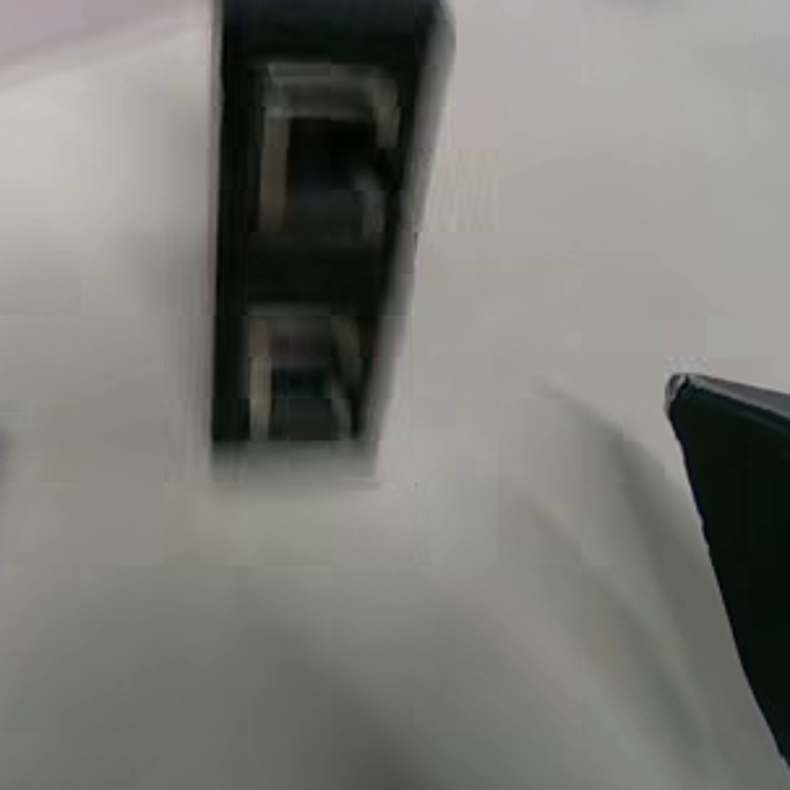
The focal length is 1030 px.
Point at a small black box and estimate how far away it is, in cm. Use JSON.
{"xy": [332, 11], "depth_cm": 8.3}
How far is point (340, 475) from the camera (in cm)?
11.3
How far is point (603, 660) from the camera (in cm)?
9.7
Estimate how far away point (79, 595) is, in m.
0.103
